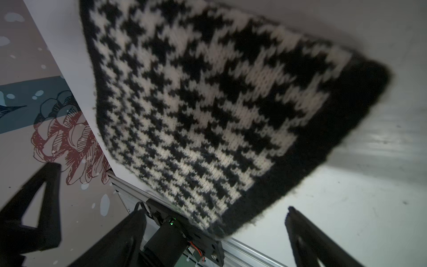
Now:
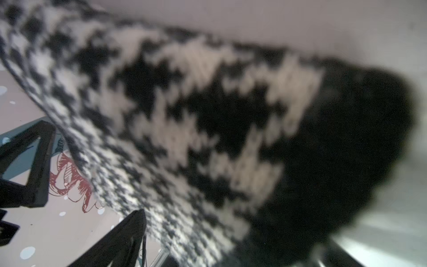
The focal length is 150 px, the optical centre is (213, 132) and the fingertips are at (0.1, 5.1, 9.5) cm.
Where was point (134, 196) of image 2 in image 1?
[169, 148]
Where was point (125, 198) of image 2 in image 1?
[154, 152]
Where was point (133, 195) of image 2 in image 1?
[168, 146]
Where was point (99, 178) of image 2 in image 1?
[128, 133]
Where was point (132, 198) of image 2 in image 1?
[165, 150]
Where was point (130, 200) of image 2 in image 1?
[160, 153]
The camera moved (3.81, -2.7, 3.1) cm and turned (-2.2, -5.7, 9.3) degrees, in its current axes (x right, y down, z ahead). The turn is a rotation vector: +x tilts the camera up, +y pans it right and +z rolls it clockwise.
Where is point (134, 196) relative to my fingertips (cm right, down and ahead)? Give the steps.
In image 1: (169, 148)
Lens distortion: small
Corrected for the turn = (169, 148) rotated by (2.2, 5.7, -9.3) degrees = (187, 147)
Parallax in x = 187 − 134 = 53 px
Pixels from centre = 187 − 213 = -26 px
Depth = (focal length × move right − pixels from centre × move ahead) / parallax = (150 × 3.81 − (-26) × 3.1) / 53 = (571.5 − (-80.6)) / 53 = 652.1 / 53 = 12.3 cm
Right of the camera ≈ -6.5 cm
Down from the camera ≈ 4.9 cm
From the fingertips = (right, down, depth) − fingertips = (-6.5, 4.9, 12.3) − (0.1, 5.1, 9.5) = (-6.6, -0.2, 2.8) cm
Is that point where the fingertips would close? no
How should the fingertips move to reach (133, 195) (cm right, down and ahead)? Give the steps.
In image 1: (168, 146)
Lens distortion: small
Corrected for the turn = (168, 146) rotated by (2.2, 5.7, -9.3) degrees = (186, 146)
Parallax in x = 186 − 133 = 53 px
Pixels from centre = 186 − 213 = -27 px
Depth = (focal length × move right − pixels from centre × move ahead) / parallax = (150 × 3.81 − (-27) × 3.1) / 53 = (571.5 − (-83.7)) / 53 = 655.2 / 53 = 12.4 cm
Right of the camera ≈ -6.7 cm
Down from the camera ≈ 4.9 cm
From the fingertips = (right, down, depth) − fingertips = (-6.7, 4.9, 12.4) − (0.1, 5.1, 9.5) = (-6.8, -0.2, 2.9) cm
Is that point where the fingertips would close? no
